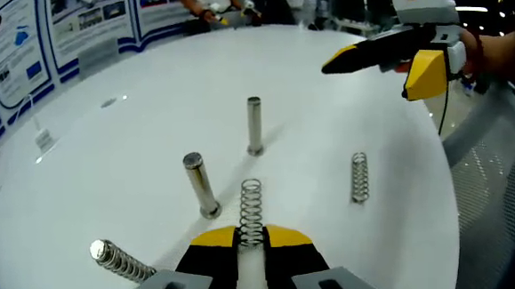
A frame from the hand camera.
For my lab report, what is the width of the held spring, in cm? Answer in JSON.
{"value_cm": 1.7}
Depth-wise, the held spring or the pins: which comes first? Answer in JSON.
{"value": "pins"}
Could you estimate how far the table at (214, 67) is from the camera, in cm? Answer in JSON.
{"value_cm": 43.2}
